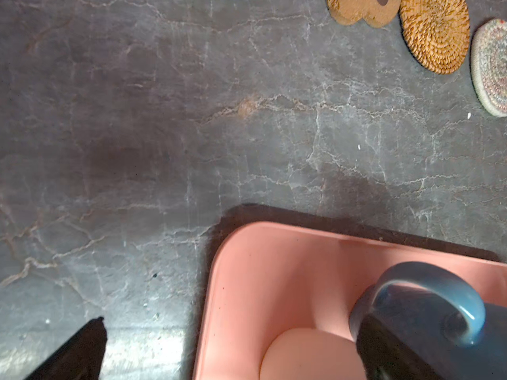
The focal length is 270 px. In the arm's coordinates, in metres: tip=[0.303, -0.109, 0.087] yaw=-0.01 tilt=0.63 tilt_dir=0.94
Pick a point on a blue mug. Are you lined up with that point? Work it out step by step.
Blue mug: at (492, 362)
Where the gripper would land, going straight down: (179, 271)
Error right in the image ≈ 0.134 m
Error up in the image ≈ -0.033 m
Image right, in the arm's axes = (cos(yaw), sin(yaw)) = (cos(-0.01), sin(-0.01)) = (1.000, -0.010)
Image up, in the arm's axes = (-sin(yaw), cos(yaw)) = (0.010, 1.000)
Move = error right × image right + error up × image up = 0.134 × (1.000, -0.010) + (-0.033) × (0.010, 1.000) = (0.134, -0.034) m
Target = tip + move = (0.303, -0.109) + (0.134, -0.034) = (0.437, -0.143) m
Distance to move = √(0.134² + (-0.034)²) = 0.138 m
Lined up (within 0.02 m)? 0.138 ≥ 0.02, so no
